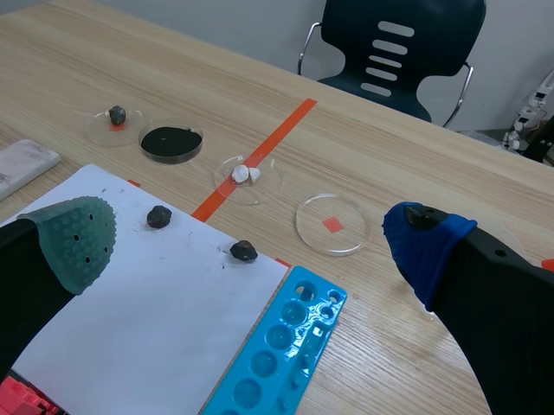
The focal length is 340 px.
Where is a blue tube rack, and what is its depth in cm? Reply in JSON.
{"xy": [266, 380], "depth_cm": 23.2}
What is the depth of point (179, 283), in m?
0.348
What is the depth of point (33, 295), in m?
0.082
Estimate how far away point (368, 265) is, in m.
0.386
